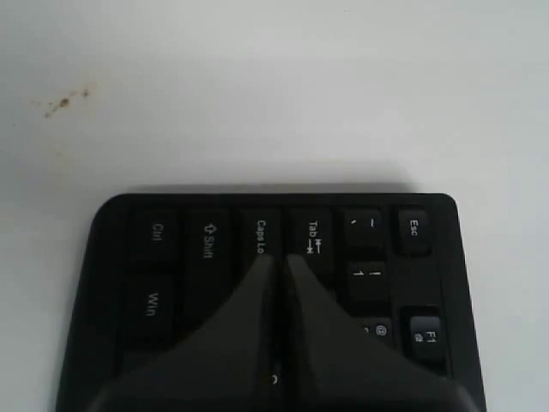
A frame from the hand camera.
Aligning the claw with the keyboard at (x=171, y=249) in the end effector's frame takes 1.5 in to the left and 0.0 in up.
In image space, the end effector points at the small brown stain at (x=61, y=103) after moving up.
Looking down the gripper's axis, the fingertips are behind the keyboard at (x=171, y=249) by 1.3 in.
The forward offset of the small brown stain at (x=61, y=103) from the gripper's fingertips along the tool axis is 3.4 in.
